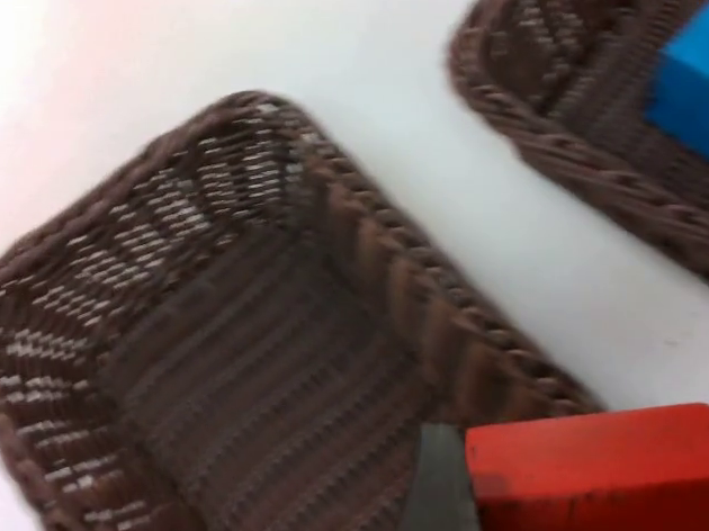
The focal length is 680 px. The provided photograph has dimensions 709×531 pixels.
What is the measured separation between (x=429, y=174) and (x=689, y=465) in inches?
10.65

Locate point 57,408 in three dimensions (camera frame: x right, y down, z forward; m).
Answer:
(-0.131, 0.064, 0.304)

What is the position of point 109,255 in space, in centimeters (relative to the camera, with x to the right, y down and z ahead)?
(-11.4, -0.4, 32.3)

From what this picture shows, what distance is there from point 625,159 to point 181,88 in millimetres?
249

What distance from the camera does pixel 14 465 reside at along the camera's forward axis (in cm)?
27.2

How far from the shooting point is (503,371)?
26.6cm

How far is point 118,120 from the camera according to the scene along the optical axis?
0.406 meters

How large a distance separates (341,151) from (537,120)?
0.084 metres

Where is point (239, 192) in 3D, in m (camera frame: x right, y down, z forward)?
(-0.057, -0.036, 0.341)

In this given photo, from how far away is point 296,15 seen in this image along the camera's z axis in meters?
0.419

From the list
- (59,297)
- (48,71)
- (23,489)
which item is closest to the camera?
(23,489)

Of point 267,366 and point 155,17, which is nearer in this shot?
point 267,366

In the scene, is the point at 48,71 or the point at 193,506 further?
the point at 48,71

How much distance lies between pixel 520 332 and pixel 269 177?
14.7 cm

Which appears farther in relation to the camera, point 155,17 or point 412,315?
point 155,17

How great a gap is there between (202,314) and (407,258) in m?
0.114

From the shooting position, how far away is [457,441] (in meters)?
0.106

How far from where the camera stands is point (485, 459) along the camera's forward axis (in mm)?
117

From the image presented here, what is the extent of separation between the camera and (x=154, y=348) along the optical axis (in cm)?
33.4

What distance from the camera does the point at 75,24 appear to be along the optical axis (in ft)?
1.441

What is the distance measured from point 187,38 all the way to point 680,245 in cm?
30.1

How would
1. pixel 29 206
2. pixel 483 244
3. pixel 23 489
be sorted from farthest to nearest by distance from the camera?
pixel 29 206 → pixel 483 244 → pixel 23 489

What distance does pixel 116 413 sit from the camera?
32.3 cm
